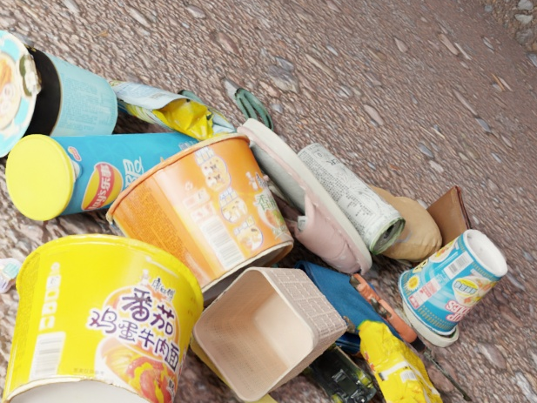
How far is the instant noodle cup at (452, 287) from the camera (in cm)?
99.0
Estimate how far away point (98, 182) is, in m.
0.712
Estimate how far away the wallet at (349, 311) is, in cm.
88.0
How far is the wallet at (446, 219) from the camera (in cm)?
109.6
